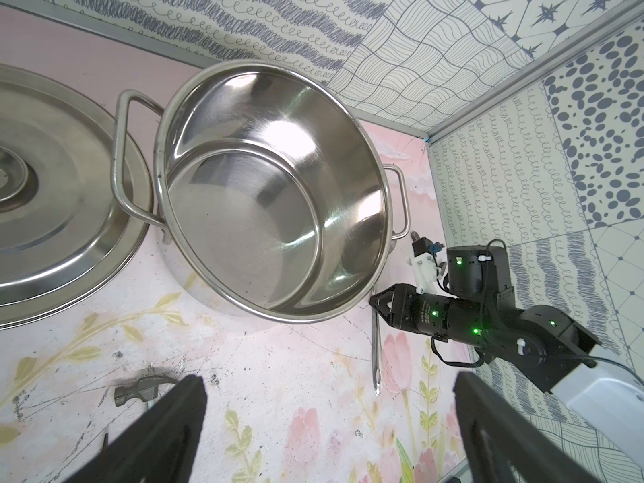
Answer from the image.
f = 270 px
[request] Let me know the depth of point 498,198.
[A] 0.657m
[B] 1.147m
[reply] [A] 0.657m
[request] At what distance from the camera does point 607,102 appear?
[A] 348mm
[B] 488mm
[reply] [B] 488mm
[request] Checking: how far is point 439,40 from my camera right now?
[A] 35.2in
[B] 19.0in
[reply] [B] 19.0in
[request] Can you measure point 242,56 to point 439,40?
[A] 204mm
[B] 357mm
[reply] [B] 357mm
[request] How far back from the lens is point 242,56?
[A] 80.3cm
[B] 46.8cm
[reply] [B] 46.8cm
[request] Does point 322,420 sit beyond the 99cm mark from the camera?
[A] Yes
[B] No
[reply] [B] No
